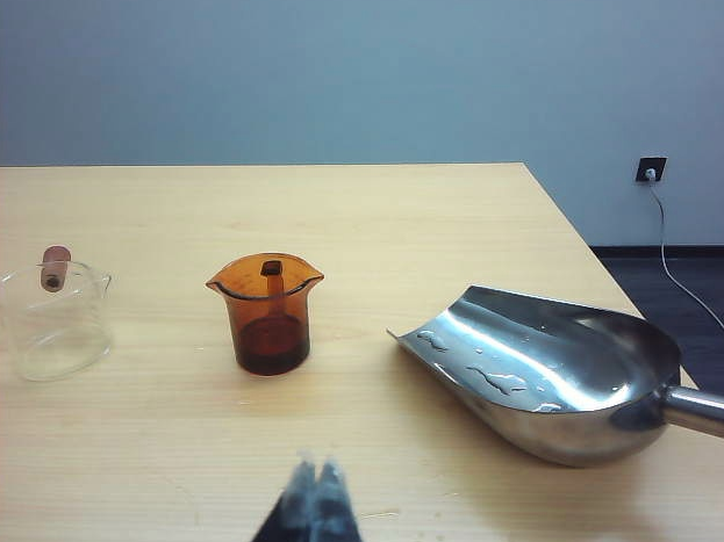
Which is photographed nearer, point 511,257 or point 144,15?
point 511,257

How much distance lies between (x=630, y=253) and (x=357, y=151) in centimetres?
123.0

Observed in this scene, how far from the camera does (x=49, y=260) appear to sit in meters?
0.395

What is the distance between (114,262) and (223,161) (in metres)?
1.420

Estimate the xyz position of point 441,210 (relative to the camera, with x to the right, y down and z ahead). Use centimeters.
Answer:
(8.7, -6.7, 58.3)

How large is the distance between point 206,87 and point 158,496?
1643 millimetres

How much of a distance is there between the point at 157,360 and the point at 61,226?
27.6 cm

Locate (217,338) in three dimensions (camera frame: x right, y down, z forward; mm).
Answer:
(-104, 49, 382)

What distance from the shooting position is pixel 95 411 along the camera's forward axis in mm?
320

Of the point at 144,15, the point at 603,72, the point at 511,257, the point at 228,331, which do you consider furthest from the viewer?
the point at 603,72

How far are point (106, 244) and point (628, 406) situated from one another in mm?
467

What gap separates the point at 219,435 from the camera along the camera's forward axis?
0.302m

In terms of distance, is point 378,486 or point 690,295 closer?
point 378,486

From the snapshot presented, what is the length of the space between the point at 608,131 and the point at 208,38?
140.9 centimetres

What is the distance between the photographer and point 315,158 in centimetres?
185.8

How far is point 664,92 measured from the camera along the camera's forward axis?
185.7 centimetres

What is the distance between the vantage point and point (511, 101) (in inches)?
71.98

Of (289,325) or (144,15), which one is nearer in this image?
(289,325)

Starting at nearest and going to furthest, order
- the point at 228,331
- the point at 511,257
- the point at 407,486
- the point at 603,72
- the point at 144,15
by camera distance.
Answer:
the point at 407,486 < the point at 228,331 < the point at 511,257 < the point at 144,15 < the point at 603,72

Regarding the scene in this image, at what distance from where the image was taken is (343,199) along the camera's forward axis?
0.612m

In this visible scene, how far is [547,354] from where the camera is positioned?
0.332 metres

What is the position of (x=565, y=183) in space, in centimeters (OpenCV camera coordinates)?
(77.4, -33.2, 200.8)

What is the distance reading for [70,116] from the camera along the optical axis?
1.717 meters
